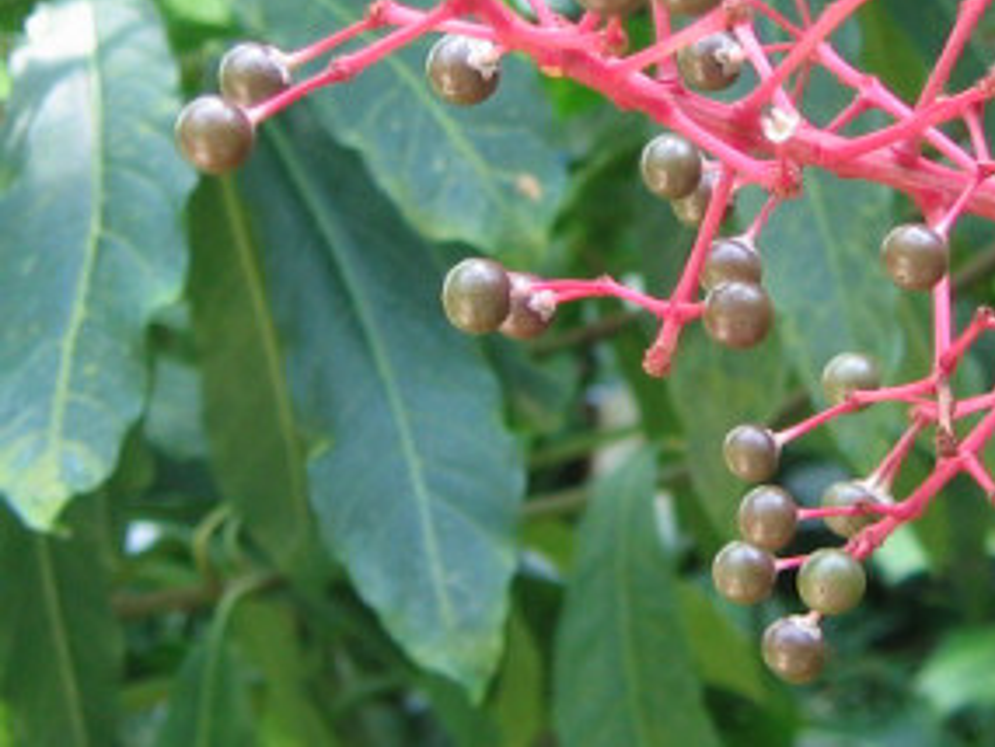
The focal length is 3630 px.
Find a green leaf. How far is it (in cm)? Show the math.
Position in the image: (385, 406)
Edges: (295, 120), (483, 685)
Size in the image = sqrt((483 - 295)^2 + (685 - 120)^2) = 595 px
Actual size ≈ 7.5 cm
Distance = focal length * actual size / size in the image = 3630 * 7.5 / 595 = 45.8 cm
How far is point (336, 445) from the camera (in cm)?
45.5
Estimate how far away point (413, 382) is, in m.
0.458
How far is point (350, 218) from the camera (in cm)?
47.6
